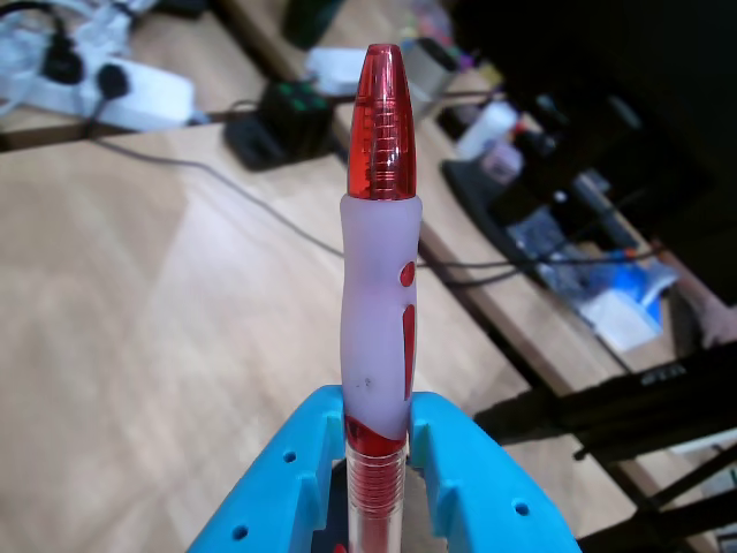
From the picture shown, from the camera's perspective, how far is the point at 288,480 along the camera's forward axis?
3.76 inches

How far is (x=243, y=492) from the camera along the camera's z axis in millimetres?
93

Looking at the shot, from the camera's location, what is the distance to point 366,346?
0.120 metres

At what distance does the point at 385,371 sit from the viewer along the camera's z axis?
12.2cm

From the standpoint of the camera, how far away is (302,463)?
0.102 m

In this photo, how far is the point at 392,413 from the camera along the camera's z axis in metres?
0.127

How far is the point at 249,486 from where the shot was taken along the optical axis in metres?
0.094

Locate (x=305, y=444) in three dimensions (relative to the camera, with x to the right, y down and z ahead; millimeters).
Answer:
(-8, 39, 109)

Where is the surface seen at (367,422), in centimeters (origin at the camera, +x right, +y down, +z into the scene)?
(1.0, 3.8, 12.8)

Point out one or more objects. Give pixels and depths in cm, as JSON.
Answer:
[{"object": "red pen", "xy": [378, 288], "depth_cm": 11.5}]

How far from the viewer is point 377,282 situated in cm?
11.4
